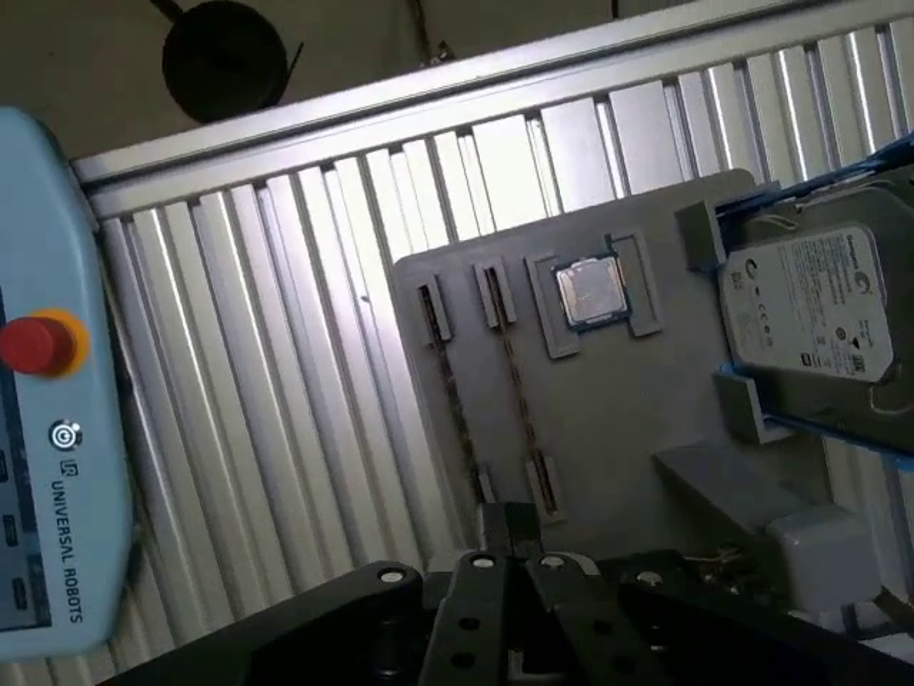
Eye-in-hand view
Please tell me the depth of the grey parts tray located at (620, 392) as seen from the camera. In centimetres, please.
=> 31.7
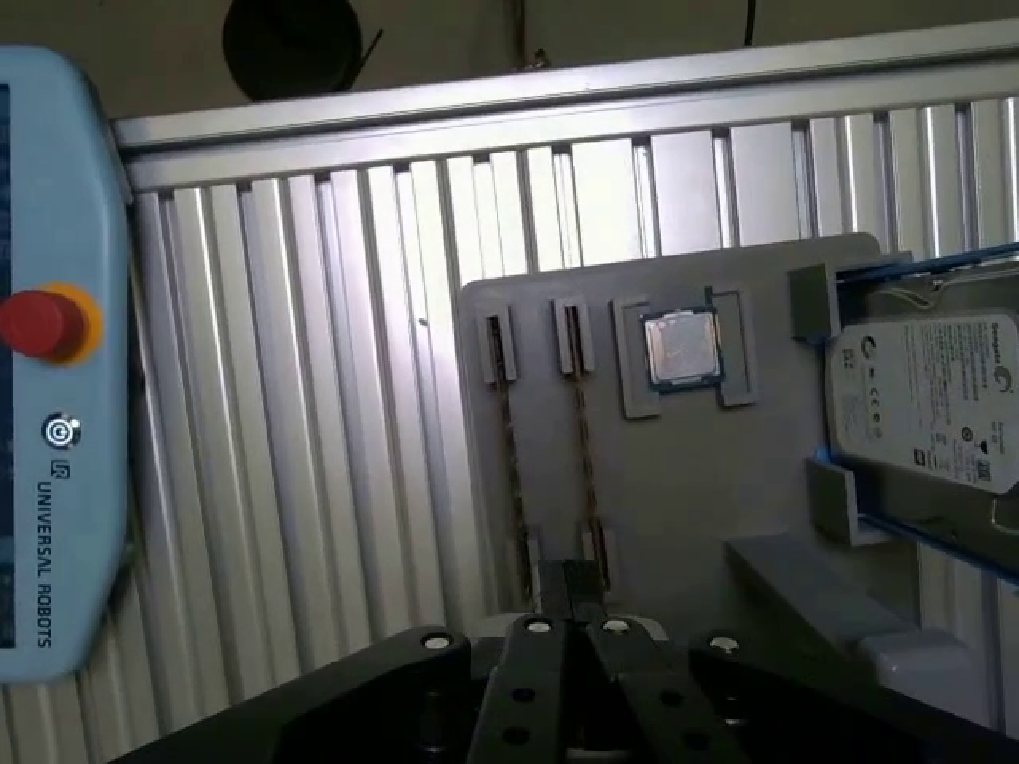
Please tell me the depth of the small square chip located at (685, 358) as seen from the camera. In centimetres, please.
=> 29.6
